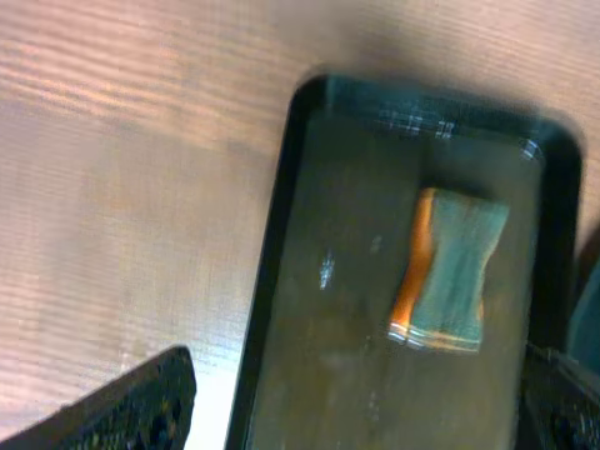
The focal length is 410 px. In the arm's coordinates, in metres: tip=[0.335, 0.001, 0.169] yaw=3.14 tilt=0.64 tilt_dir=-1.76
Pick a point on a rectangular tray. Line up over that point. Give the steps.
Rectangular tray: pixel (278, 251)
Where the gripper would land: (324, 323)
Gap right in the picture ≈ -0.031 m
Gap up in the picture ≈ 0.045 m
Picture right, in the arm's axes = (cos(yaw), sin(yaw)) = (cos(3.14), sin(3.14)) = (-1.000, 0.002)
Picture up, in the arm's axes = (-sin(yaw), cos(yaw)) = (-0.002, -1.000)
Move = gap right · picture right + gap up · picture up = -0.031 · (-1.000, 0.002) + 0.045 · (-0.002, -1.000) = (0.031, -0.045) m
Goal = tip + move = (0.335, 0.001) + (0.031, -0.045) = (0.366, -0.044) m
Length of the move = √(0.031² + (-0.045)²) = 0.055 m
Lined up before the move (within 0.02 m)? 0.055 ≥ 0.02, so no
